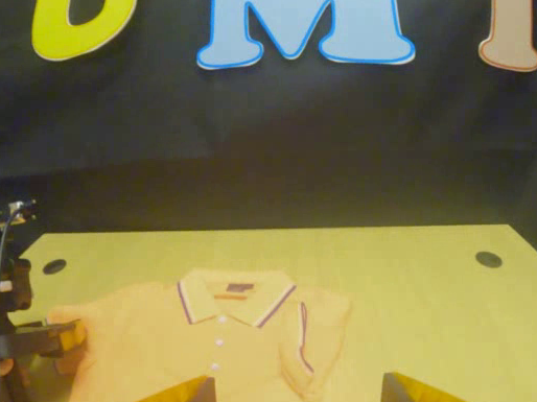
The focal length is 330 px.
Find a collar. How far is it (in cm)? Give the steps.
Location: (272, 284)
Edge pixels: (179, 296), (284, 300)
Apparent size = sqrt((284 - 179)**2 + (300 - 296)**2) = 105 px
Real size ~ 15.0 cm
Distance from the camera = focal length * real size / apparent size = 330 * 15.0 / 105 = 47.1 cm
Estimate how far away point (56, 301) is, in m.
0.429
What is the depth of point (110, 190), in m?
0.585
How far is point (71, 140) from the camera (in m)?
0.521
